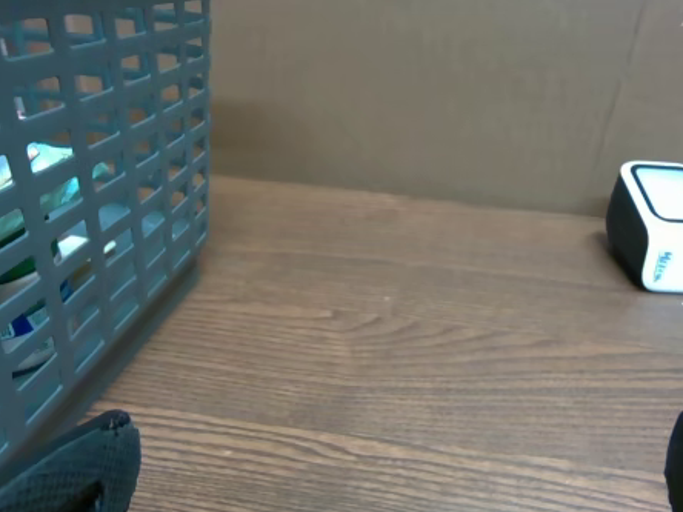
Tell me how far into the scene the spot at pixel [34, 189] sits, measured from the camera. Answer in a sentence.
Its depth is about 22.2cm.
I need to know: is the spot at pixel [277, 374] over 50cm from the camera? Yes or no?
no
Give me the range from the camera to the spot at pixel [242, 509]. Tell me briefly.
Close to 25.9cm.
Could you estimate how far the spot at pixel [580, 314] is from the camera? Answer in a sentence.
The depth is 40.7cm.
What is the range offset of the spot at pixel [356, 386] behind the spot at pixel [542, 489]? Tell me briefly.
Just about 6.9cm.
